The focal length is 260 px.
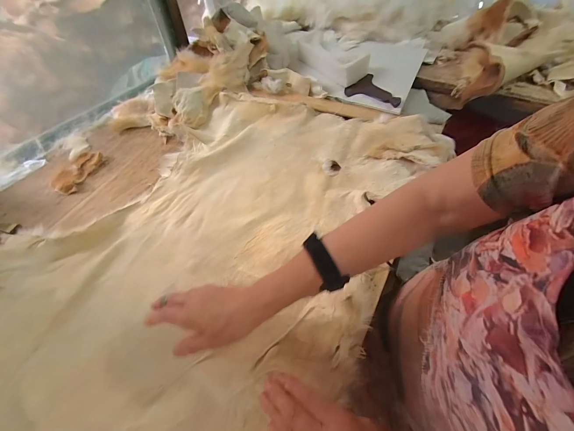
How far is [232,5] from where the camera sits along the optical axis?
77.7 centimetres

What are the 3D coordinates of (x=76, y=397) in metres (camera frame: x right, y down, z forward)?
(-0.269, 0.233, 0.336)

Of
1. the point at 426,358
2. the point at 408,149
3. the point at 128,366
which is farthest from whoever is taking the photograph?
the point at 408,149

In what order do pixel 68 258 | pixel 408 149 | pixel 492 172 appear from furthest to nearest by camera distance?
pixel 408 149 → pixel 68 258 → pixel 492 172

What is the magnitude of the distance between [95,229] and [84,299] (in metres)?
0.13

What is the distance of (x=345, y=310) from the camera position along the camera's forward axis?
378 millimetres

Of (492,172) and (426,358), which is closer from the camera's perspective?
(492,172)

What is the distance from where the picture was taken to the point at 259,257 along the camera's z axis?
1.486 feet

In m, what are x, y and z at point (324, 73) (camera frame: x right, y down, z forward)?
(0.115, -0.427, 0.794)

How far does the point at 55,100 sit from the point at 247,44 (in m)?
1.69

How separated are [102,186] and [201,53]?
51.5 centimetres

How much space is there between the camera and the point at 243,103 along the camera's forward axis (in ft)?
2.34

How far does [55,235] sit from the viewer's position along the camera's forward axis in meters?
0.46

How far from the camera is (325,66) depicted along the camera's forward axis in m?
0.79

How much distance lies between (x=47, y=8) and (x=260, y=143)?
90.62 inches

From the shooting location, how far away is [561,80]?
26.74 inches

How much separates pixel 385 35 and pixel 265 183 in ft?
2.44

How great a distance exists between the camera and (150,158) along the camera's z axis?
2.043 feet

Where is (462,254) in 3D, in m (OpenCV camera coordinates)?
(0.182, 0.040, 0.273)

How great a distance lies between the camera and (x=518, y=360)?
0.18m

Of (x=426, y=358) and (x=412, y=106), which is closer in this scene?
(x=426, y=358)

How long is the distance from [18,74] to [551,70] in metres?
2.48
